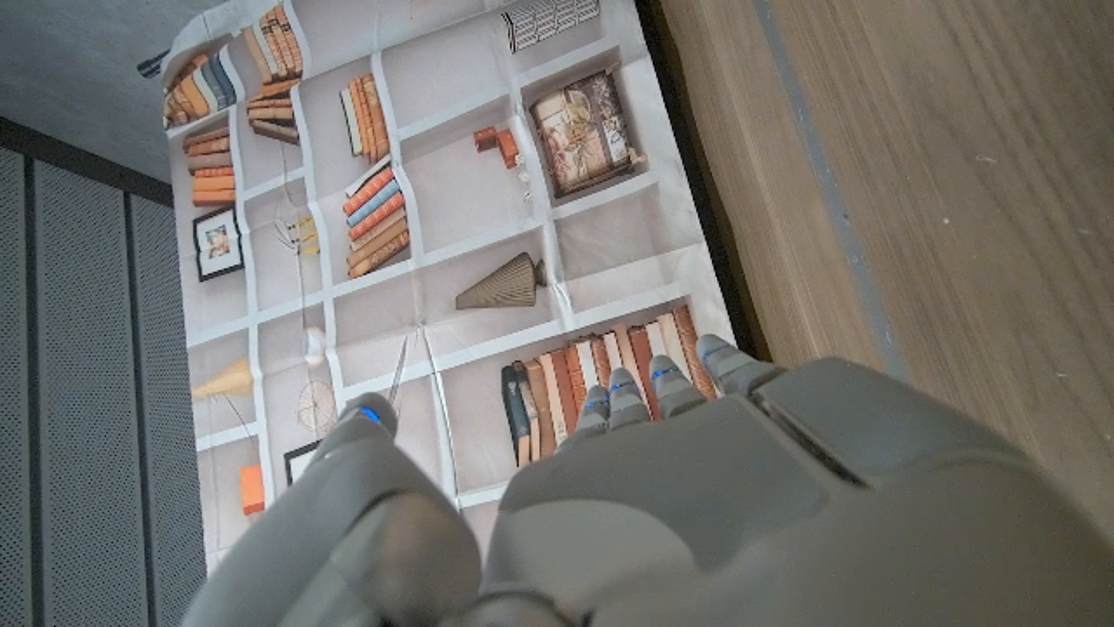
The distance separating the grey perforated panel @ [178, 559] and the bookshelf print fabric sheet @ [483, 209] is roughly one hundred thirty-one centimetres.
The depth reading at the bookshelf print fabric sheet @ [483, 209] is fifty-six centimetres.
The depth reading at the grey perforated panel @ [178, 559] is one hundred seven centimetres.
